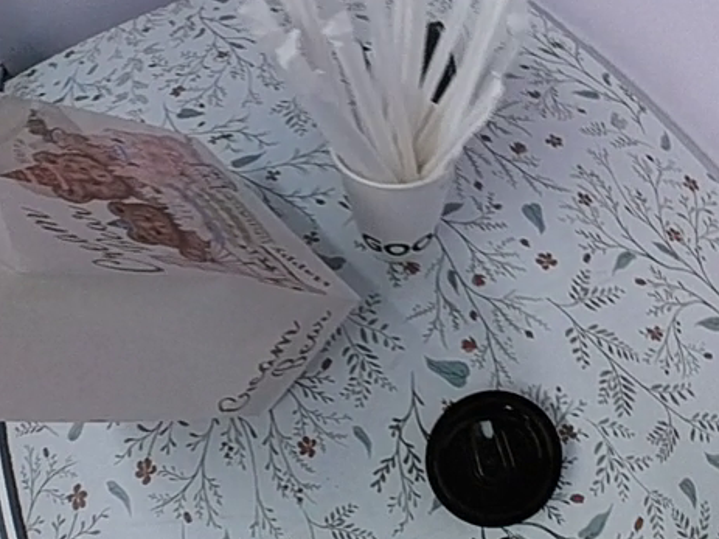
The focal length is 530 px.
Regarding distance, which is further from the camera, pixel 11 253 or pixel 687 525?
pixel 687 525

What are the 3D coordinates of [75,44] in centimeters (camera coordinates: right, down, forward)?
(-45.4, -36.1, 71.2)

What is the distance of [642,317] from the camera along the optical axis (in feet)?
1.243

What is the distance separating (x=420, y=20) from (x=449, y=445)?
27.1 cm

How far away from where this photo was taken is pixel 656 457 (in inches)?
12.61

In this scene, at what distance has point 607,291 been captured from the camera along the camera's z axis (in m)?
0.394

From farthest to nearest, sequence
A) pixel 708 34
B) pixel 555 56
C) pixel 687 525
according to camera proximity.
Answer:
pixel 555 56 > pixel 708 34 > pixel 687 525

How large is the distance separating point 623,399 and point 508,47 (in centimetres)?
25.9

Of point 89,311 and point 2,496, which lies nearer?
point 89,311

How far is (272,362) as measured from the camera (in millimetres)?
314

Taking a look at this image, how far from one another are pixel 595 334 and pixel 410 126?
0.208 m

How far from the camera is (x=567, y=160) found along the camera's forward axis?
46.8cm

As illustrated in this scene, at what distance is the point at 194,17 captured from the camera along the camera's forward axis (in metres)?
0.653

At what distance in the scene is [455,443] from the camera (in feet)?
1.071

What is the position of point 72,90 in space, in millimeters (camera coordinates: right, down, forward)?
(-375, -235, 596)

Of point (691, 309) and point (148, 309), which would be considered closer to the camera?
point (148, 309)

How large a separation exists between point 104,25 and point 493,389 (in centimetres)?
77.1

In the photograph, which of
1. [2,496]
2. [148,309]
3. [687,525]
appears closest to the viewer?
[148,309]

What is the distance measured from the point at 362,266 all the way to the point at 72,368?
0.255m

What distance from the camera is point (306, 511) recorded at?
32.5 centimetres

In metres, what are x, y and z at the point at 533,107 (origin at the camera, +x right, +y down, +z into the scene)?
(0.177, -0.168, 0.509)

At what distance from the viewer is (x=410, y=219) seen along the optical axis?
1.188ft

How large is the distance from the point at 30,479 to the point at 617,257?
516 mm
